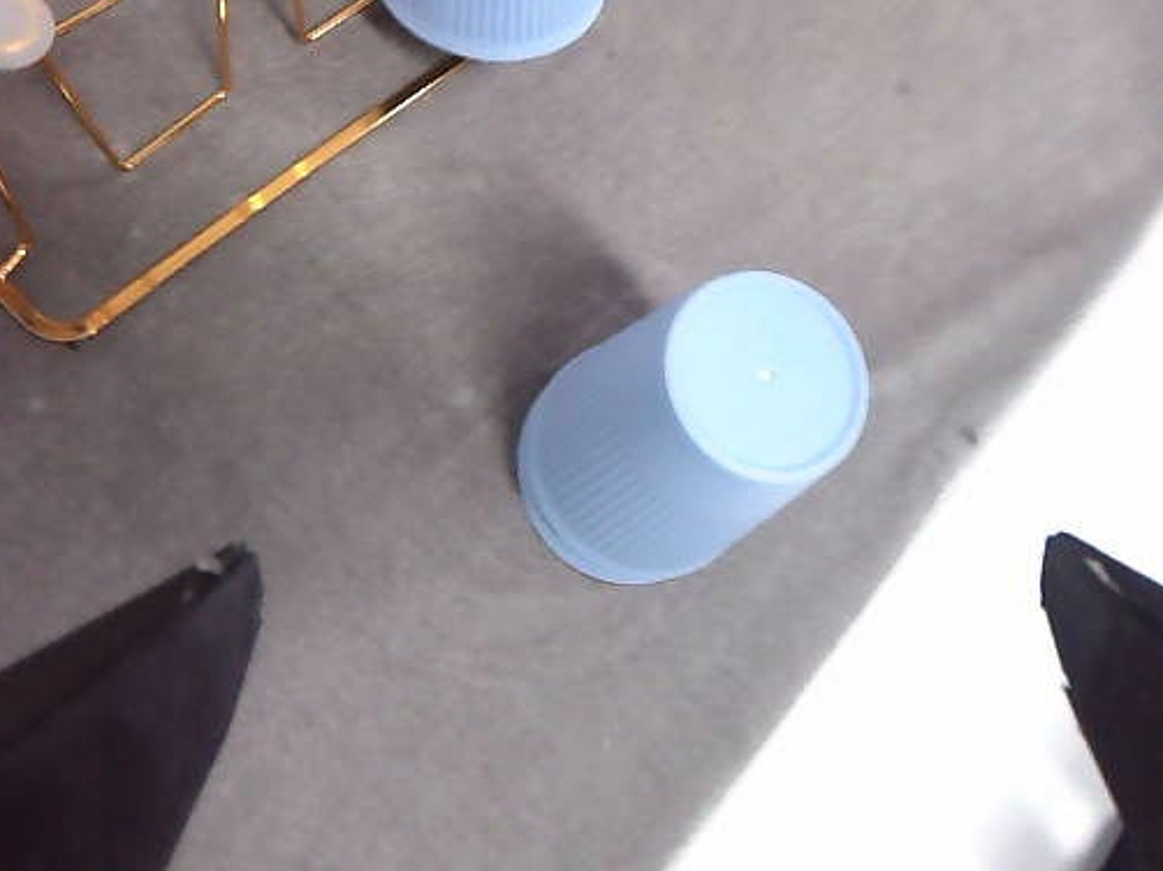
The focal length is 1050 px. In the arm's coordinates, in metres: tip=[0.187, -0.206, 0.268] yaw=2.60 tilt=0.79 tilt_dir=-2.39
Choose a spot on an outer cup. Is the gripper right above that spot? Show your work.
Outer cup: pixel (679, 432)
Going straight down, the gripper lands at: (460, 693)
Error right in the picture ~ 0.038 m
Error up in the picture ~ 0.053 m
Picture right, in the arm's axes = (cos(yaw), sin(yaw)) = (cos(2.60), sin(2.60)) = (-0.857, 0.516)
Picture up, in the arm's axes = (-sin(yaw), cos(yaw)) = (-0.516, -0.857)
Move = error right * picture right + error up * picture up = 0.038 * (-0.857, 0.516) + 0.053 * (-0.516, -0.857) = (-0.060, -0.026) m
Goal = tip + move = (0.187, -0.206) + (-0.060, -0.026) = (0.127, -0.232) m
Distance to move = sqrt((-0.060)**2 + (-0.026)**2) = 0.065 m
Lined up (within 0.02 m)? 0.065 >= 0.02, so no
